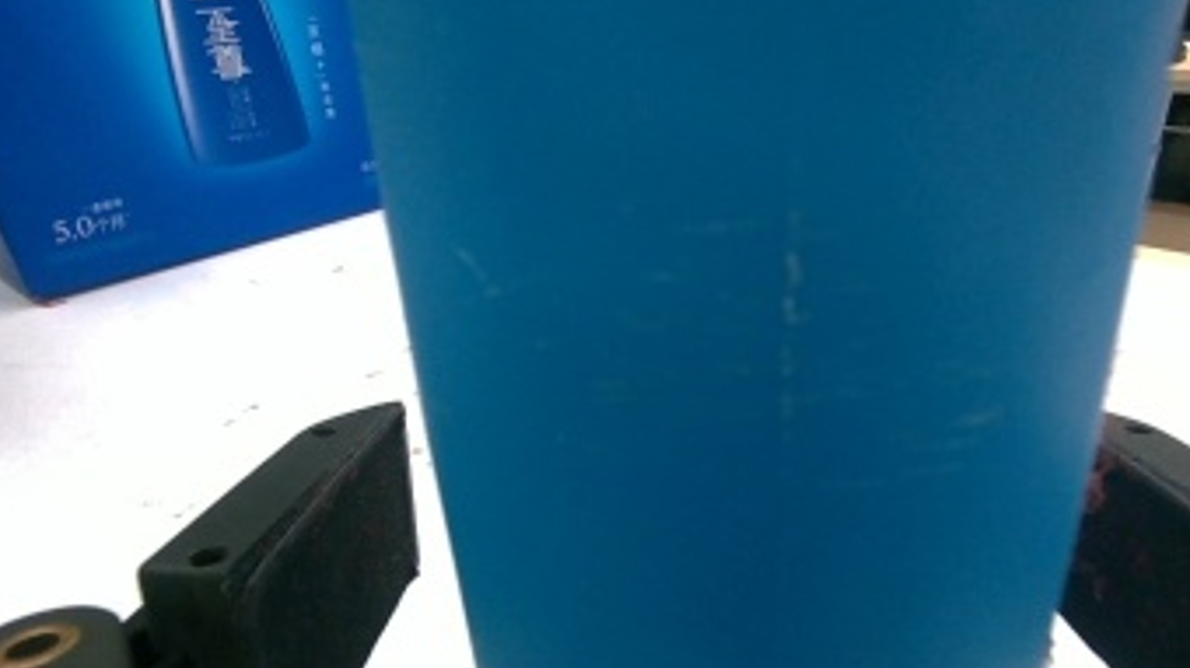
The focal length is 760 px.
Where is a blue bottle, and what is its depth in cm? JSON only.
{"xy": [232, 71], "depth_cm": 40.4}
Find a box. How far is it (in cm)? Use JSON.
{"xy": [138, 110], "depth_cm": 37.7}
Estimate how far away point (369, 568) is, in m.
0.085
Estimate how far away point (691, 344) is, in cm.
3.7
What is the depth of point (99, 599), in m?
0.194
